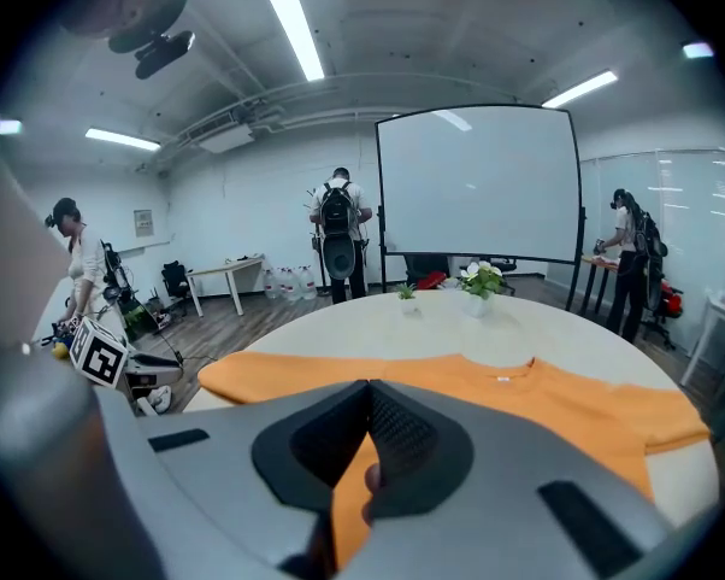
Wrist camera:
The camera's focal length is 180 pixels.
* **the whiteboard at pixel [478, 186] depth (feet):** 2.7
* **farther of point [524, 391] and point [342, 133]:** point [342, 133]
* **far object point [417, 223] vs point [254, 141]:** point [254, 141]
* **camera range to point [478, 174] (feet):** 2.6
